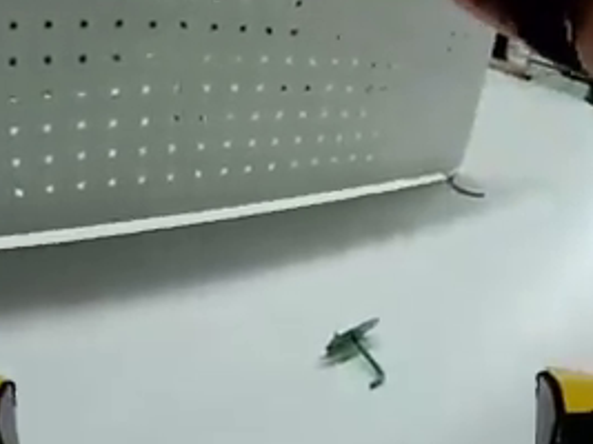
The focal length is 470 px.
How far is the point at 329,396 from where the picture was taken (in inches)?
11.09

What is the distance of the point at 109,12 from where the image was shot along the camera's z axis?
0.289 m

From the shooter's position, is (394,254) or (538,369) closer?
(538,369)

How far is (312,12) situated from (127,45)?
16.5cm

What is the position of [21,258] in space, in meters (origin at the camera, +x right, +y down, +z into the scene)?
(-0.218, 0.035, 0.329)

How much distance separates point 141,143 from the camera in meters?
0.358

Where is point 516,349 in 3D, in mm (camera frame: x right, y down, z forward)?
(175, 106, 339)

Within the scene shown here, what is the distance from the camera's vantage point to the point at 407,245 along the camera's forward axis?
1.497 ft

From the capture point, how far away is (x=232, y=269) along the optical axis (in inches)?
14.92

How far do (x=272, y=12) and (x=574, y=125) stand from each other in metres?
1.148

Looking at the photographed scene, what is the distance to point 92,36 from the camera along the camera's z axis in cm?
29.1

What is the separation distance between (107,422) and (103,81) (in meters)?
0.235

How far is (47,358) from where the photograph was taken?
0.257 m

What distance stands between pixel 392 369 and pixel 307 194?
23.1 centimetres

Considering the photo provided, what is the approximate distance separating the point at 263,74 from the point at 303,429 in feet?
0.925

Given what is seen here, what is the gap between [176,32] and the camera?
326 millimetres

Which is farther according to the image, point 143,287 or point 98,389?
point 143,287

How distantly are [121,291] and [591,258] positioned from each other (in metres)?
0.510

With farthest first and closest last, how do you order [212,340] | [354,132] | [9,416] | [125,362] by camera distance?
[354,132]
[212,340]
[125,362]
[9,416]

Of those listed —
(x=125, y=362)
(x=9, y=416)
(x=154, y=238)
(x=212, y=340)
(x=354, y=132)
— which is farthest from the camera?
(x=354, y=132)

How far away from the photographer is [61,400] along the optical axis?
0.769 feet

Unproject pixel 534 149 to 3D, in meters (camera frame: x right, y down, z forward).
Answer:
(0.480, -0.132, 0.855)

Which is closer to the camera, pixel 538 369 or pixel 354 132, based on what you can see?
pixel 538 369
